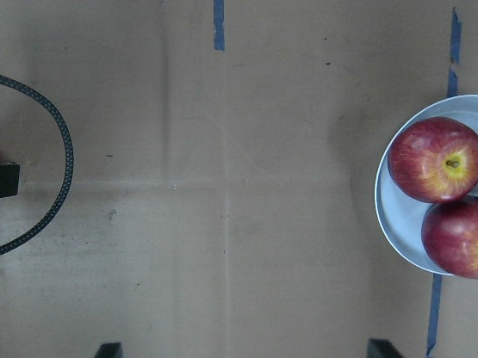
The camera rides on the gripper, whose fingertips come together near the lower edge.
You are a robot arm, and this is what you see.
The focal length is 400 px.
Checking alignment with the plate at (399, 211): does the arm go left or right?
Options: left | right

right

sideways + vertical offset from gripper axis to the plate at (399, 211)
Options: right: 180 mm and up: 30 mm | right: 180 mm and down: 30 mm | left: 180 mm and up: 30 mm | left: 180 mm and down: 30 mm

right: 180 mm and up: 30 mm

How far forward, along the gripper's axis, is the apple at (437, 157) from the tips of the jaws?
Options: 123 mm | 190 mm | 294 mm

190 mm

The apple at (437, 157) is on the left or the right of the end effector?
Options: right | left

right

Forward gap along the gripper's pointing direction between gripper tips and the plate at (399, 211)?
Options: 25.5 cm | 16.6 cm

25.5 cm

